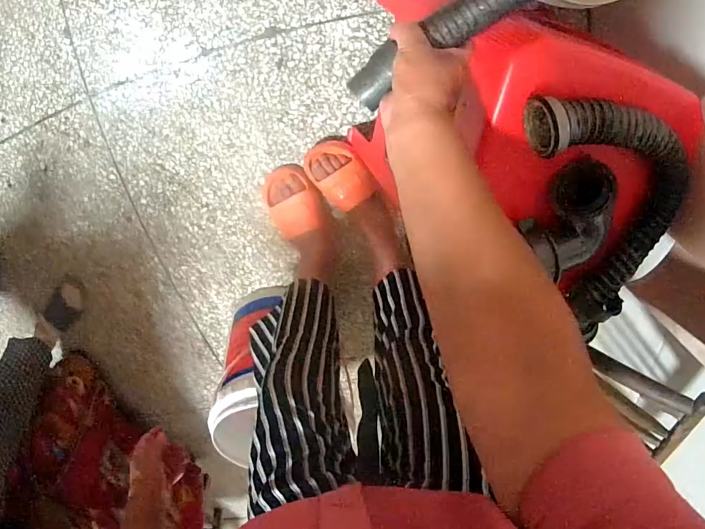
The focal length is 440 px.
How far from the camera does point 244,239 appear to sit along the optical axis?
0.96 m

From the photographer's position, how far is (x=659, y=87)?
0.34 m

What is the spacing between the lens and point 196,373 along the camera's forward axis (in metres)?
1.22

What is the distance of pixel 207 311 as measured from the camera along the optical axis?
1.06 m

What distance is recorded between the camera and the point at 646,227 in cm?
39.5

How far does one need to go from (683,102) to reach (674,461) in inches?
26.58

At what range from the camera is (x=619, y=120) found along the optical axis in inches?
12.47

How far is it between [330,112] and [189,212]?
368 mm

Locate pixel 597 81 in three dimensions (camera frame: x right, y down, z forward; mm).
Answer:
(213, -162, 321)

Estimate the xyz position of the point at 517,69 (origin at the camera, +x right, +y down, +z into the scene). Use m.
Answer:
(0.137, -0.165, 0.328)

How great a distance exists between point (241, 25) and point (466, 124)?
51.3 cm

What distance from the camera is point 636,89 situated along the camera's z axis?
0.33m

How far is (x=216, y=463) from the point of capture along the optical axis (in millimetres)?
1449

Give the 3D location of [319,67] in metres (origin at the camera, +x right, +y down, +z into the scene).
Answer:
(-0.067, -0.357, 0.747)

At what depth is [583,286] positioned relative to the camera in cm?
42.6

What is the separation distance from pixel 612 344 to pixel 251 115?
101.9cm
